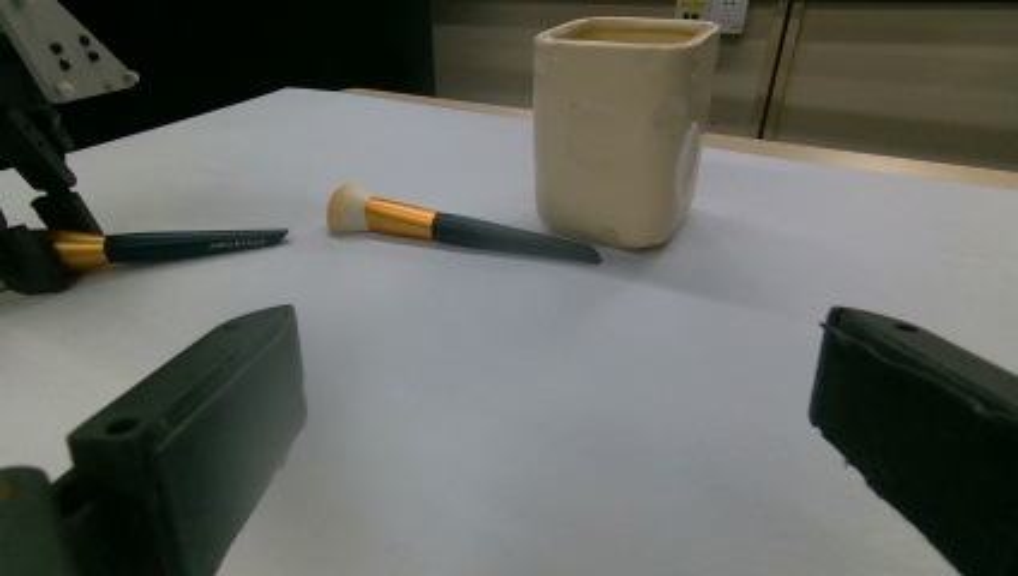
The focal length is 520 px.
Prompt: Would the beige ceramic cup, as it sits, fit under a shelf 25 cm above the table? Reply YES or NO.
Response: YES

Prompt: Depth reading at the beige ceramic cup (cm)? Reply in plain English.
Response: 25 cm, roughly.

